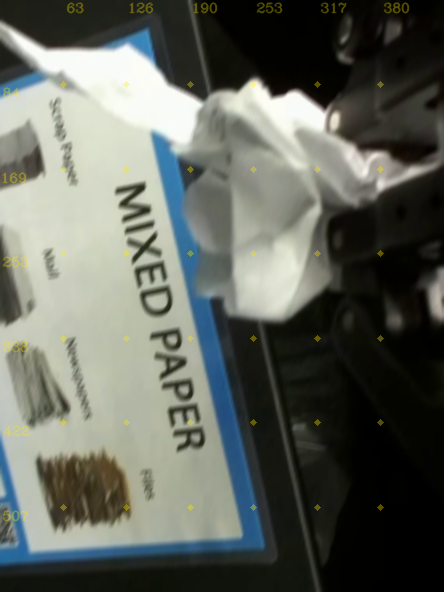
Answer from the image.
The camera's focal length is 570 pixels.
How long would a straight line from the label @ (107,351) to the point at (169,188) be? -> 9.7 centimeters
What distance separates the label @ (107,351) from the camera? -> 31.9 centimeters
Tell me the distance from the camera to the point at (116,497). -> 32.9 centimeters
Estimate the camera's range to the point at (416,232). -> 9.2 centimeters
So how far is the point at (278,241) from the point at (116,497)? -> 23.9 centimeters
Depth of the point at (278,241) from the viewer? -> 14.5 centimeters
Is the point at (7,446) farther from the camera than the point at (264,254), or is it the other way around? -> The point at (7,446)
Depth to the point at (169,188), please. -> 29.8 centimeters
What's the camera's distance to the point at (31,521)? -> 34.9 centimeters
